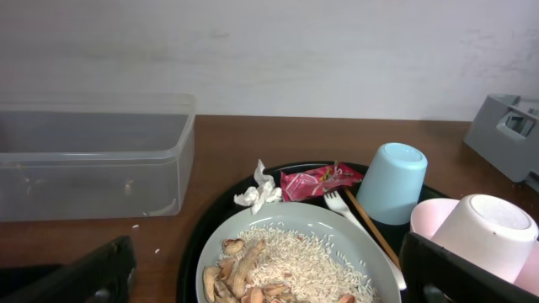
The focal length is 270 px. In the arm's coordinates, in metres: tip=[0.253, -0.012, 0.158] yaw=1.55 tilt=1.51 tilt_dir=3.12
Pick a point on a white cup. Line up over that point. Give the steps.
White cup: at (487, 231)
Spot straight below the gripper: below the image
Offset right in the image ≈ 0.194 m
Offset up in the image ≈ 0.103 m
Image right, in the arm's axes = (cos(yaw), sin(yaw)) = (cos(1.55), sin(1.55)) = (0.021, 1.000)
Image up, in the arm's axes = (-sin(yaw), cos(yaw)) = (-1.000, 0.021)
Move = offset right · image right + offset up · image up = 0.194 · (0.021, 1.000) + 0.103 · (-1.000, 0.021) = (-0.099, 0.196) m
New position = tip + move = (0.253, -0.012) + (-0.099, 0.196) = (0.154, 0.184) m
Length of the move = √((-0.099)² + 0.196²) = 0.220 m
Lined up already (within 0.02 m)? 0.220 ≥ 0.02, so no
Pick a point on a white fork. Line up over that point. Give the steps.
White fork: at (335, 203)
Spot straight below the gripper: below the image
Offset right in the image ≈ 0.098 m
Offset up in the image ≈ 0.219 m
Image right, in the arm's axes = (cos(yaw), sin(yaw)) = (cos(1.55), sin(1.55)) = (0.021, 1.000)
Image up, in the arm's axes = (-sin(yaw), cos(yaw)) = (-1.000, 0.021)
Move = offset right · image right + offset up · image up = 0.098 · (0.021, 1.000) + 0.219 · (-1.000, 0.021) = (-0.217, 0.103) m
New position = tip + move = (0.253, -0.012) + (-0.217, 0.103) = (0.036, 0.091) m
Length of the move = √((-0.217)² + 0.103²) = 0.240 m
Lined up already (within 0.02 m)? 0.240 ≥ 0.02, so no
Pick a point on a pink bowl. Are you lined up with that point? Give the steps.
Pink bowl: at (431, 211)
Spot straight below the gripper: below the image
Offset right in the image ≈ 0.195 m
Offset up in the image ≈ 0.173 m
Image right, in the arm's axes = (cos(yaw), sin(yaw)) = (cos(1.55), sin(1.55)) = (0.021, 1.000)
Image up, in the arm's axes = (-sin(yaw), cos(yaw)) = (-1.000, 0.021)
Move = offset right · image right + offset up · image up = 0.195 · (0.021, 1.000) + 0.173 · (-1.000, 0.021) = (-0.169, 0.199) m
New position = tip + move = (0.253, -0.012) + (-0.169, 0.199) = (0.084, 0.187) m
Length of the move = √((-0.169)² + 0.199²) = 0.261 m
Lined up (within 0.02 m)? 0.261 ≥ 0.02, so no
